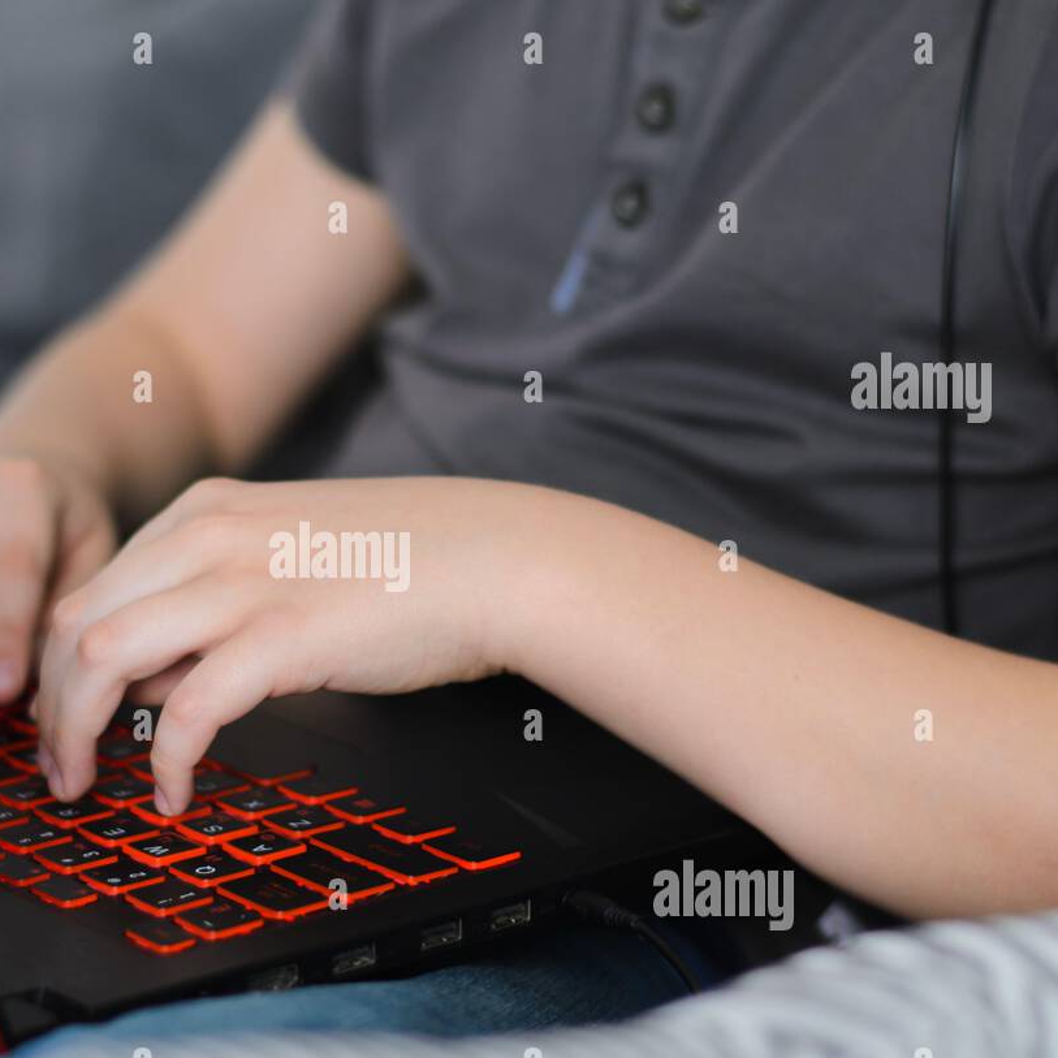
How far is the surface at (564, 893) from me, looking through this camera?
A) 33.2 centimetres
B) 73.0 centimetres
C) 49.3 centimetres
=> B
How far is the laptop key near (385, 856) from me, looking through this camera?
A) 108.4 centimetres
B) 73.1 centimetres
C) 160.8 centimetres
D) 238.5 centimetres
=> B
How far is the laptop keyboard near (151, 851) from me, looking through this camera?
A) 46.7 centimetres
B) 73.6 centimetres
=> B
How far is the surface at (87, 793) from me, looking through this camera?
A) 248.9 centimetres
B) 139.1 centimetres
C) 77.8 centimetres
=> C
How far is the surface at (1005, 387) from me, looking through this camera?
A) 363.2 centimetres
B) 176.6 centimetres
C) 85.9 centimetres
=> C
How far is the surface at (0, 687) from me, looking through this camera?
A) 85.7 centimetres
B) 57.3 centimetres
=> A
